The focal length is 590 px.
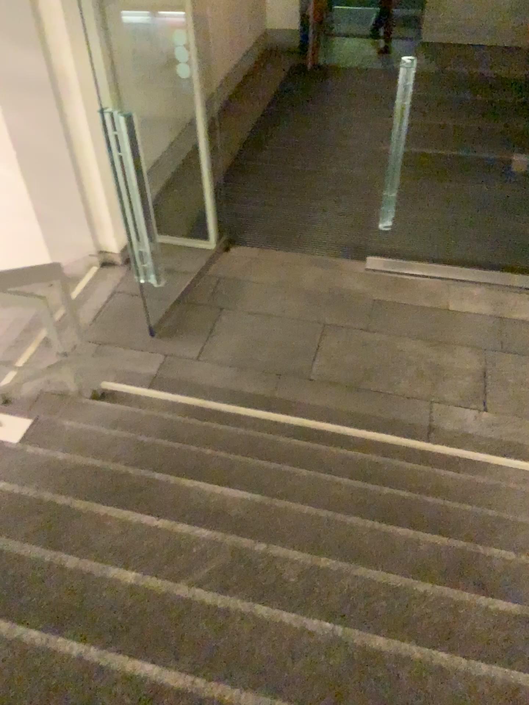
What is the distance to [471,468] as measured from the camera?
2.97 metres

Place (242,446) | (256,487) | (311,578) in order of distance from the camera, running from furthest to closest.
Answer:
1. (242,446)
2. (256,487)
3. (311,578)

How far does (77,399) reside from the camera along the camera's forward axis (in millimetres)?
3439

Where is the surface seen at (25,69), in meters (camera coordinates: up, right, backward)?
(1.78, -1.54, -3.79)

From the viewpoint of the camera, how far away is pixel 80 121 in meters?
4.01

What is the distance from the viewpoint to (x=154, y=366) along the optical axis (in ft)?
12.8

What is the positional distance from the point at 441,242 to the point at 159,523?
11.7ft

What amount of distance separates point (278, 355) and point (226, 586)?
7.07ft

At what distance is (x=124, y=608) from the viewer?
5.88ft

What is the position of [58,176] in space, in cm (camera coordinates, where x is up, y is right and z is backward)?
(123, -149, -428)

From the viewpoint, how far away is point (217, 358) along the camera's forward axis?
13.0 feet

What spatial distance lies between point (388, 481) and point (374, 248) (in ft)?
8.33

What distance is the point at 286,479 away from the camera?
2.72 metres

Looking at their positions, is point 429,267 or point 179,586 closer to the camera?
point 179,586

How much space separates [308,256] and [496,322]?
5.00 feet

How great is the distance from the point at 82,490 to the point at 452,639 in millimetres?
1482

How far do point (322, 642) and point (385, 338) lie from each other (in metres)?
2.61

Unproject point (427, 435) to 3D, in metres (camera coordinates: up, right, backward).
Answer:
(-0.51, 0.93, -3.34)

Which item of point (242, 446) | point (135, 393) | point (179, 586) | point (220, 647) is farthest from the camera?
point (135, 393)

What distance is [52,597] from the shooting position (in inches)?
71.3

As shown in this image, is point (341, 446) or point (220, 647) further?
point (341, 446)

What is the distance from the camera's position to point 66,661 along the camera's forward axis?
61.2 inches

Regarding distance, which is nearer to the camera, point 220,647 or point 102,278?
point 220,647
